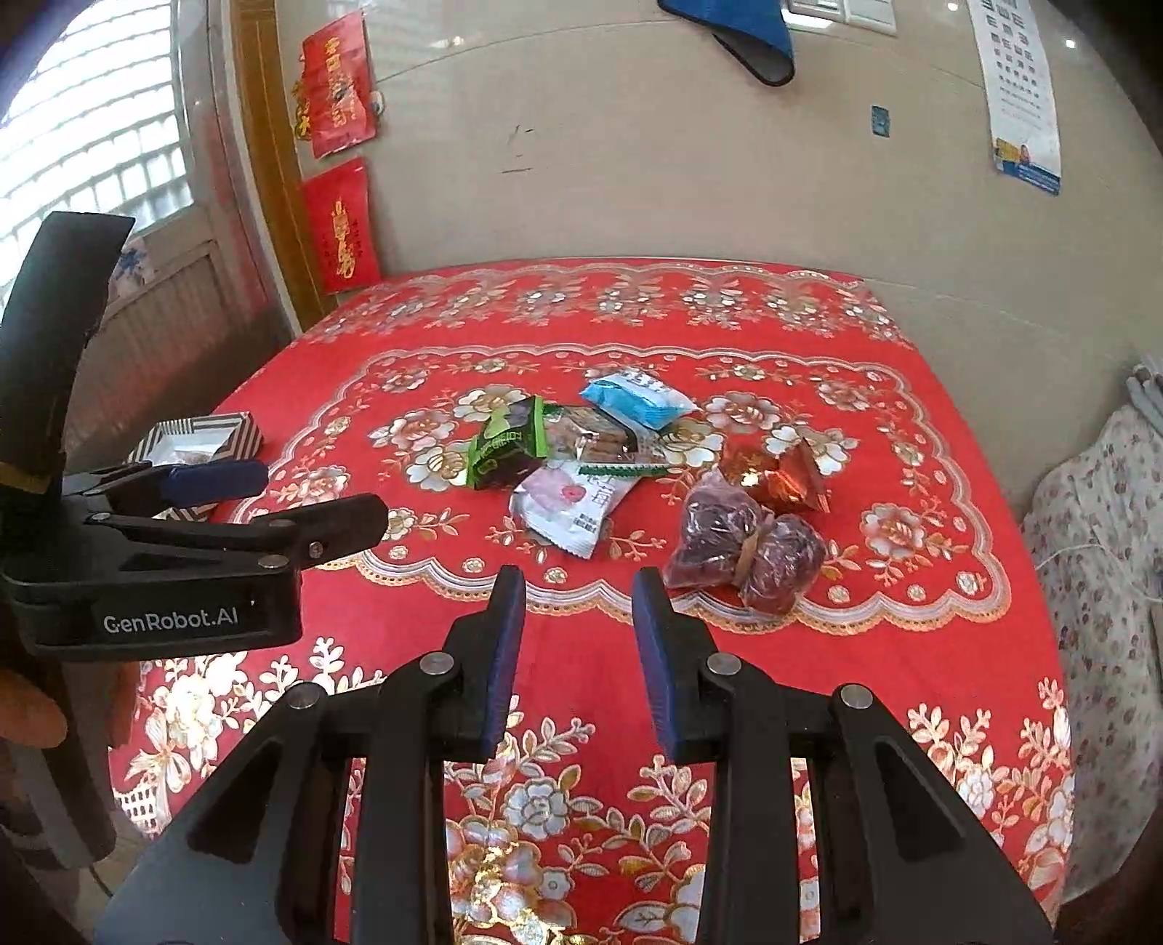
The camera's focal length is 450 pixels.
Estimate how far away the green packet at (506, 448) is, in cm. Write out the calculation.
Real span ≈ 5.3 cm
Edges: (503, 405), (509, 486)
Span in the image = √((509 - 503)² + (486 - 405)²) = 81 px
Depth = focal length × real span / span in the image = 450 × 5.3 / 81 = 29.4 cm
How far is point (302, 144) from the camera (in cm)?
57.4
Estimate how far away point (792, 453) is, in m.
0.239
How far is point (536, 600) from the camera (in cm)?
22.6
